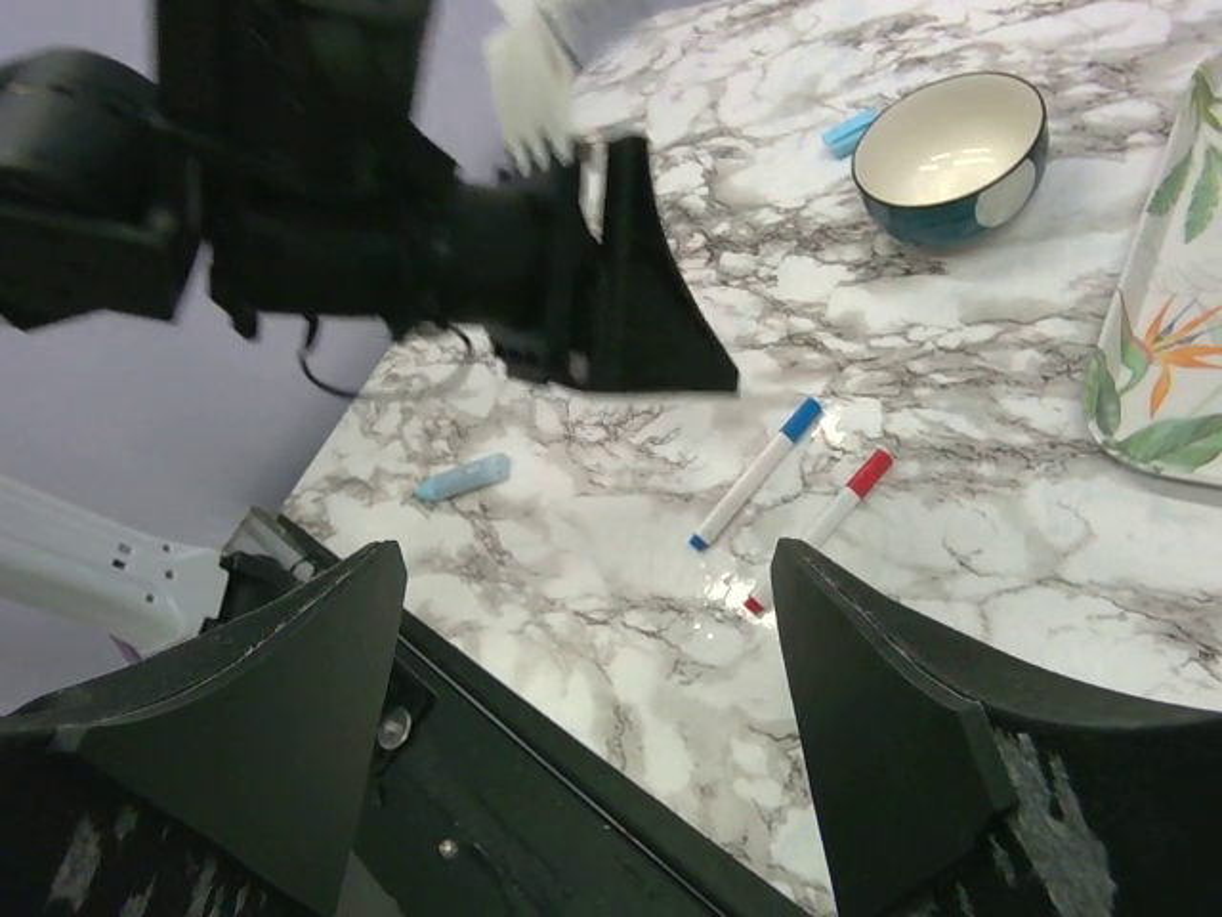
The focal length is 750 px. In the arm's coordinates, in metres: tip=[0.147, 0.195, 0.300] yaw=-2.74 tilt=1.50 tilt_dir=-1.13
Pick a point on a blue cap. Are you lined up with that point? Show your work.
Blue cap: pixel (804, 419)
Spot straight below the gripper: (921, 808)
Error right in the image: about -0.016 m
Error up in the image: about 0.234 m
Image right, in the arm's axes = (cos(yaw), sin(yaw)) = (cos(-2.74), sin(-2.74)) = (-0.920, -0.391)
Image up, in the arm's axes = (-sin(yaw), cos(yaw)) = (0.391, -0.920)
Move = error right * image right + error up * image up = -0.016 * (-0.920, -0.391) + 0.234 * (0.391, -0.920) = (0.106, -0.209) m
New position = tip + move = (0.147, 0.195) + (0.106, -0.209) = (0.253, -0.014) m
Length of the move = sqrt(0.106^2 + (-0.209)^2) = 0.234 m
Lined up (within 0.02 m)? 0.234 >= 0.02, so no
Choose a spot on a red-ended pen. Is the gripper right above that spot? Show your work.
Red-ended pen: pixel (881, 463)
Spot straight below the gripper: (921, 808)
Error right in the image: about 0.023 m (measured parallel to the ground, though from here the point appears left of the landing spot)
Error up in the image: about 0.186 m
Image right, in the arm's axes = (cos(yaw), sin(yaw)) = (cos(-2.74), sin(-2.74)) = (-0.920, -0.391)
Image up, in the arm's axes = (-sin(yaw), cos(yaw)) = (0.391, -0.920)
Move = error right * image right + error up * image up = 0.023 * (-0.920, -0.391) + 0.186 * (0.391, -0.920) = (0.052, -0.180) m
New position = tip + move = (0.147, 0.195) + (0.052, -0.180) = (0.199, 0.015) m
Length of the move = sqrt(0.052^2 + (-0.180)^2) = 0.187 m
Lined up (within 0.02 m)? 0.187 >= 0.02, so no
